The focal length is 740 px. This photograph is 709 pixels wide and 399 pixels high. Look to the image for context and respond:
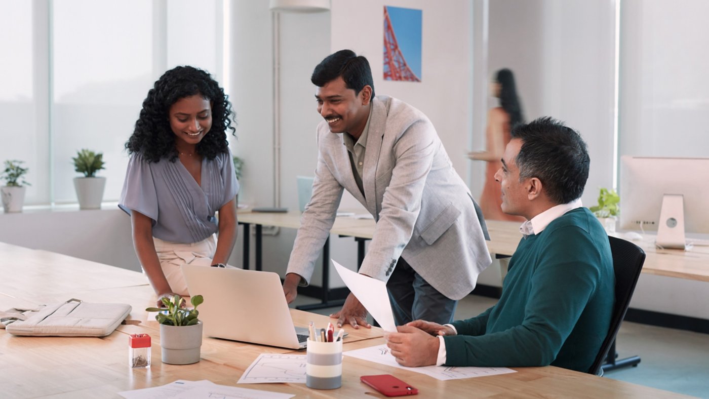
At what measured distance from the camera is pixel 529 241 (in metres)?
1.86

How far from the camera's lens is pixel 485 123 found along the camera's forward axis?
242 inches

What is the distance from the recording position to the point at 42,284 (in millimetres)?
2740

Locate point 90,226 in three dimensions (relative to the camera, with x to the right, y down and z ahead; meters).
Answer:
(-2.01, 0.20, 5.65)

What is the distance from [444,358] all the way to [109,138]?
511cm

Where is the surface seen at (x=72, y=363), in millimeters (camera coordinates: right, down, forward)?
(-641, 374, 1682)

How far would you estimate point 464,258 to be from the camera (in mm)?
2637

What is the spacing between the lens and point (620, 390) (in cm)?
148

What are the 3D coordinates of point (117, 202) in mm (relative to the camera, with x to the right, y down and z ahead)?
(-2016, 28, 6281)

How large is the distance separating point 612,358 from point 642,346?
68 centimetres

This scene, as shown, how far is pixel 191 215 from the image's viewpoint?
8.77ft

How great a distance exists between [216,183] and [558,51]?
12.3ft

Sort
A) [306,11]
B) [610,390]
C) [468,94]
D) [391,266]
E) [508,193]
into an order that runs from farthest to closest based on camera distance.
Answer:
[468,94], [306,11], [391,266], [508,193], [610,390]

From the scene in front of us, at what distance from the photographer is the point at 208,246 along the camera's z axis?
2.78m

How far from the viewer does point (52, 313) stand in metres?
2.06

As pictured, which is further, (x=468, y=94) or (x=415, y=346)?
(x=468, y=94)

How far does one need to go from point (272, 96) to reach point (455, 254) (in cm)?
402

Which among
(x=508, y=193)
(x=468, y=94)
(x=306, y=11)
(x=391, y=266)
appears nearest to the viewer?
(x=508, y=193)

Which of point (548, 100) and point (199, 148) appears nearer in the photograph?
point (199, 148)

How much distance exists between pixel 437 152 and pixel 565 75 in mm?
3336

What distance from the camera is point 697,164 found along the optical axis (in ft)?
11.5

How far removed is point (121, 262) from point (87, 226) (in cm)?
41

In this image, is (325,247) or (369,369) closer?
(369,369)
